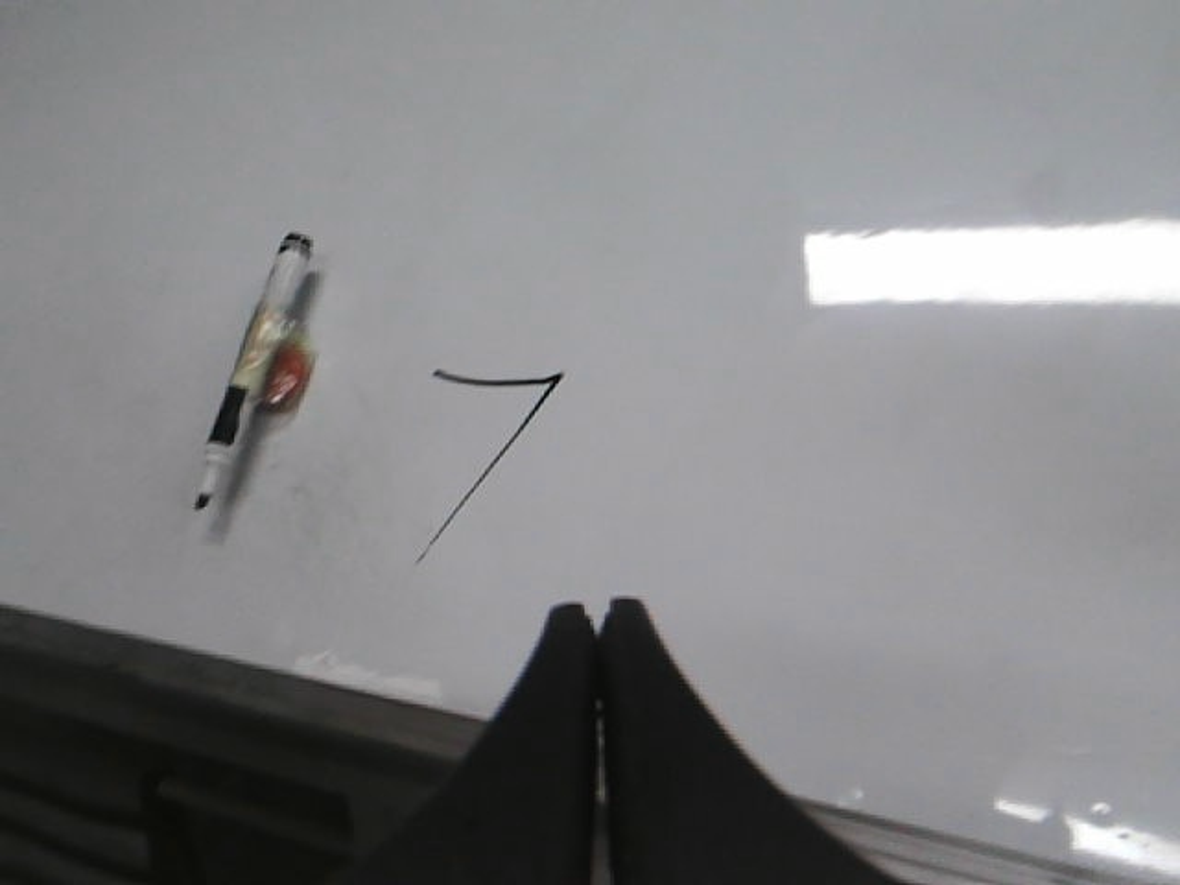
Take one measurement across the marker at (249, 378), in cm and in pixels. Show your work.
Physical size ~ 14.0 cm
Endpoints: (199, 507), (304, 237)
Apparent size = sqrt((304 - 199)**2 + (507 - 237)**2) = 290 px
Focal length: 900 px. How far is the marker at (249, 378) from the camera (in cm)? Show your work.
Distance = focal length * physical size / apparent size = 900 * 14.0 / 290 = 43.4 cm
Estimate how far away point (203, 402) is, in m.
0.47
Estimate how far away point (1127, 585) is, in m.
0.30
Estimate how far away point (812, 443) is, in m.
0.35
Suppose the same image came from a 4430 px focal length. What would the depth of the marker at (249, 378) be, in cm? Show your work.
Distance = focal length * physical size / apparent size = 4430 * 14.0 / 290 = 213.9 cm
